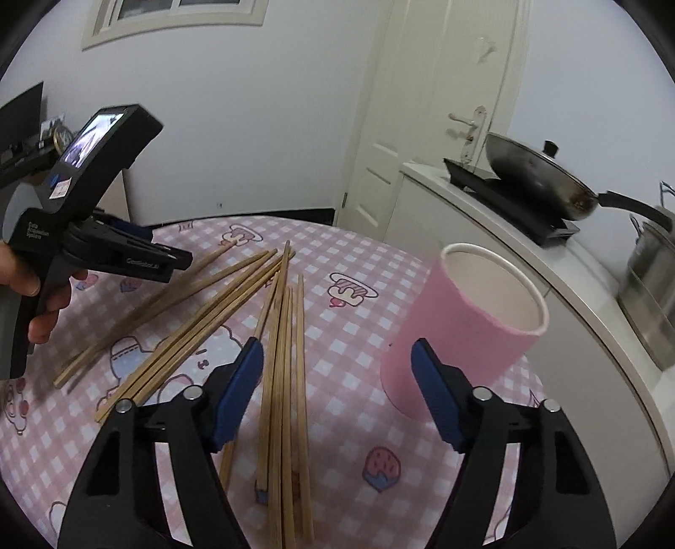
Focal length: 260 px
Judging by eye, the spot at 301,202 is 1.68 meters from the camera.
From the camera's viewpoint, the farther of the spot at 180,305 and the spot at 181,104 is the spot at 181,104.
The spot at 258,222 lies at roughly 0.34 meters from the camera.
Looking through the camera, the spot at 248,489 is about 0.11 meters away.
Looking at the spot at 186,164 and the spot at 221,384, what sits nearer the lens is the spot at 221,384.
